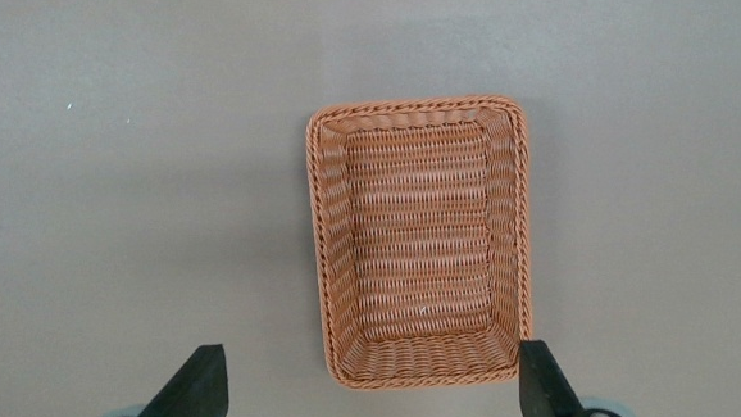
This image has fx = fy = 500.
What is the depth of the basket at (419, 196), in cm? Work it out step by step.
Real span: about 33.4 cm
Edges: (414, 100), (432, 385)
Span in pixels = sqrt((432 - 414)^2 + (385 - 100)^2) = 286 px
Depth = focal length * real span / span in pixels = 500 * 33.4 / 286 = 58.4 cm
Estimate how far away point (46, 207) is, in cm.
61.8
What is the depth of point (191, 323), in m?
0.639
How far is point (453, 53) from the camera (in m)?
0.586
